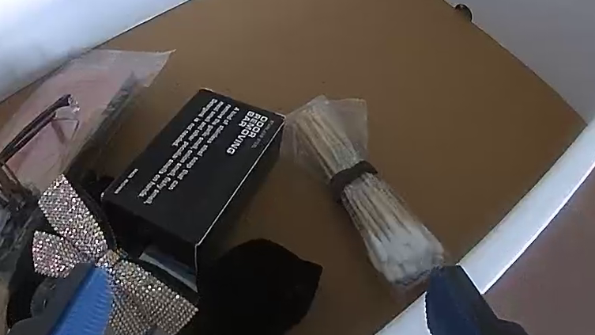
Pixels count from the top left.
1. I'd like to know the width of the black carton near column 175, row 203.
6.3 cm
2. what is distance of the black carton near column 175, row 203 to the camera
24.2 cm
